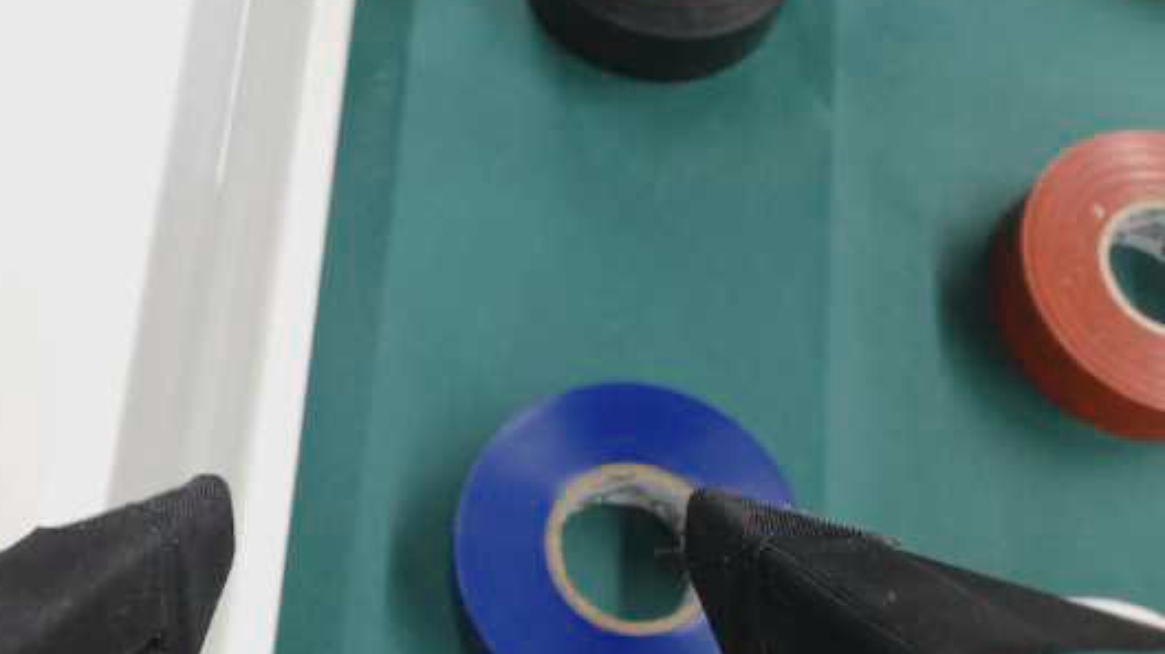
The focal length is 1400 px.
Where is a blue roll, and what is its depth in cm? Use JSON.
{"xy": [604, 443], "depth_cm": 29.8}
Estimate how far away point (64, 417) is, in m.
0.303
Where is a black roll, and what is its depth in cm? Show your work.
Pixel: (648, 23)
Edges: (534, 8), (778, 8)
Apparent size = 778 - 534 = 244 px
Actual size ≈ 6.0 cm
Depth = focal length · actual size / apparent size = 1400 · 6.0 / 244 = 34.4 cm
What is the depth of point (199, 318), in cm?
31.5
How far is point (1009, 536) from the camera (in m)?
0.320
